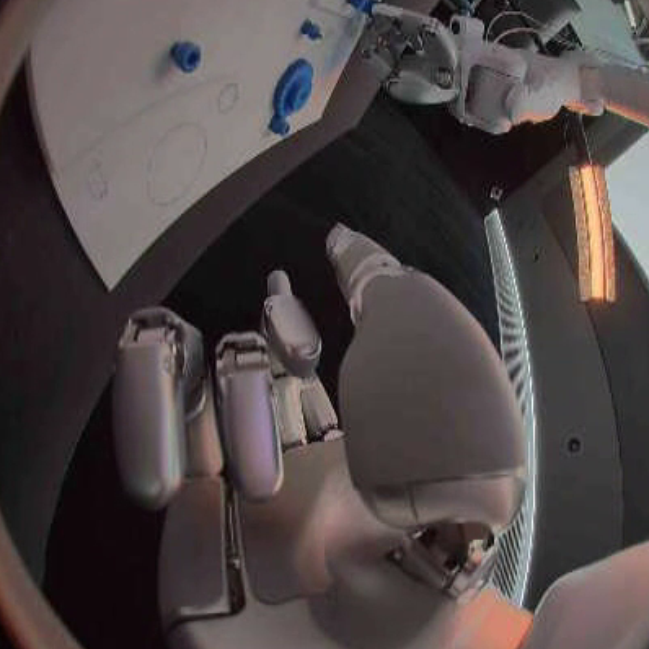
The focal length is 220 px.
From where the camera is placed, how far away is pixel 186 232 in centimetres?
23.1

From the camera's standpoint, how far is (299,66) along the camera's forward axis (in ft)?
0.56

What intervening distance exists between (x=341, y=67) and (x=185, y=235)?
1.023 ft

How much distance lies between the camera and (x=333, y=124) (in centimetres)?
45.0

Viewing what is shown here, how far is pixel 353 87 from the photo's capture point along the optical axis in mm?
368

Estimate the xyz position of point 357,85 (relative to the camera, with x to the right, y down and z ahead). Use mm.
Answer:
(67, -433, 379)

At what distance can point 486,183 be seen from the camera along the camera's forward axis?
208.1 cm

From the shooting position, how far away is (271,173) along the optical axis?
0.35m

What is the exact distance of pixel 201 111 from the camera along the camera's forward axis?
0.414ft

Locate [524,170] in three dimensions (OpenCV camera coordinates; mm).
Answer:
(2462, -1529, 1743)

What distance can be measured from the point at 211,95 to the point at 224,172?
0.317ft

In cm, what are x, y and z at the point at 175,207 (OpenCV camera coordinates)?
(-14.7, -8.8, 17.6)

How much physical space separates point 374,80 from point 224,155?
496 mm

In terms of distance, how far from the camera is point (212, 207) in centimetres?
25.3

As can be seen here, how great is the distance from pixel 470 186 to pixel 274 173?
291.8 centimetres

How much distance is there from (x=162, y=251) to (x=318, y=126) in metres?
0.36

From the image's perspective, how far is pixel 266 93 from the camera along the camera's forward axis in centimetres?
17.6

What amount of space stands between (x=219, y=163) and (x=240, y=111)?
0.168 feet
